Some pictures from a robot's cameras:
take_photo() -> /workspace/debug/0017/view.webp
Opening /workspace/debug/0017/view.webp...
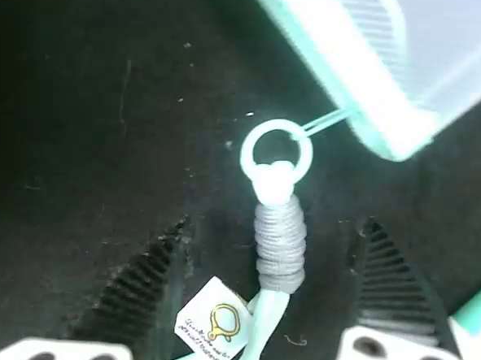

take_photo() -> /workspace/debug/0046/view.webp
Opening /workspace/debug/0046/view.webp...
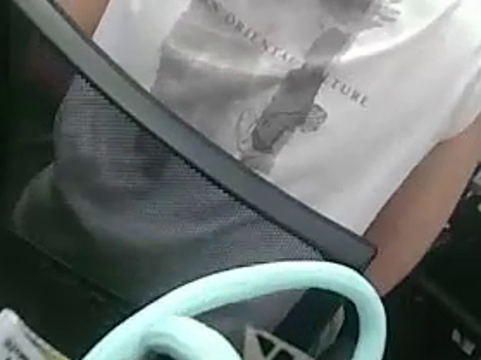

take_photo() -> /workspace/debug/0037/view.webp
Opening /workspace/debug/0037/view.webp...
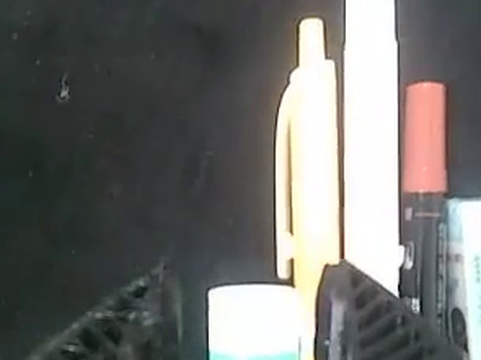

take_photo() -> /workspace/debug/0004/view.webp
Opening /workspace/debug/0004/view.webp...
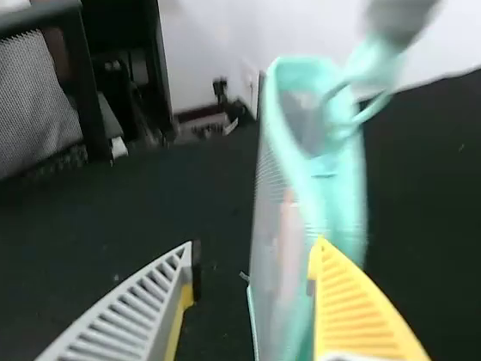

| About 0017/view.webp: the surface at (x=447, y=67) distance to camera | 0.120 m |
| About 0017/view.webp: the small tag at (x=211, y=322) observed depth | 0.146 m |
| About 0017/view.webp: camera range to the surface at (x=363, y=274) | 0.100 m |
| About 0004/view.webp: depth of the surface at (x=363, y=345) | 0.084 m |
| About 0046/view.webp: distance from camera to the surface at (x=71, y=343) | 0.605 m |
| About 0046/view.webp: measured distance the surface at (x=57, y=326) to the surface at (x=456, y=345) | 1.051 m |
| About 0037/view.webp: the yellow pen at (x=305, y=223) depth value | 0.173 m |
